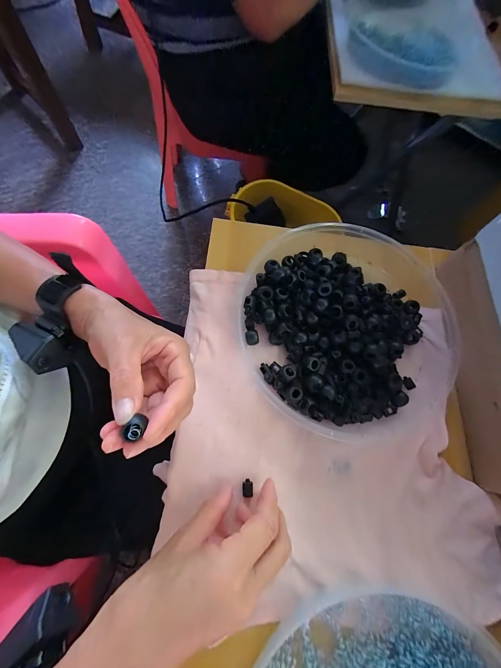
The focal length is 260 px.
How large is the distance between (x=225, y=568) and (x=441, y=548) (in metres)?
0.216

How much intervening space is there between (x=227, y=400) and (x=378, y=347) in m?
0.169

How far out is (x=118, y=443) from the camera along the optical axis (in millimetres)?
170

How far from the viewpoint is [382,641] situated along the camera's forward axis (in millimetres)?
217

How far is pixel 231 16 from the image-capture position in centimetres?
42.7

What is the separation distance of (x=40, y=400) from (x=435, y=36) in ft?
3.090

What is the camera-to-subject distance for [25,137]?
0.915 metres

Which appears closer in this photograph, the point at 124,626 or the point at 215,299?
the point at 124,626

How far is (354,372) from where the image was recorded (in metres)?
0.272

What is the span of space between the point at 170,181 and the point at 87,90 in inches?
41.54

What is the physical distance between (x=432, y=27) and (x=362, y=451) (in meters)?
0.802

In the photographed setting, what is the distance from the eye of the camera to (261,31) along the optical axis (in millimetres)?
455

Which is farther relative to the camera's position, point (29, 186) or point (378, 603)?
point (29, 186)

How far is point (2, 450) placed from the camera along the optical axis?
237 millimetres

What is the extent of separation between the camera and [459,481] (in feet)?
0.855

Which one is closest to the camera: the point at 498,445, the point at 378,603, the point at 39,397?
the point at 378,603

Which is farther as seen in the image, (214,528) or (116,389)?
(214,528)

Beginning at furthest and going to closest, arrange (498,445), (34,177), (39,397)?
(34,177), (39,397), (498,445)

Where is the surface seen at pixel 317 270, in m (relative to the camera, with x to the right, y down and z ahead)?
(0.077, -0.073, 0.302)

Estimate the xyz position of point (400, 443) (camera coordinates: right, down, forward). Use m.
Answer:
(0.152, 0.111, 0.266)

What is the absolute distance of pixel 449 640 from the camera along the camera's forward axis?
0.217 meters

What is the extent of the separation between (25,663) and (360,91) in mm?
762

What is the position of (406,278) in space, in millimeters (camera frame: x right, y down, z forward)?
(193, -69, 325)
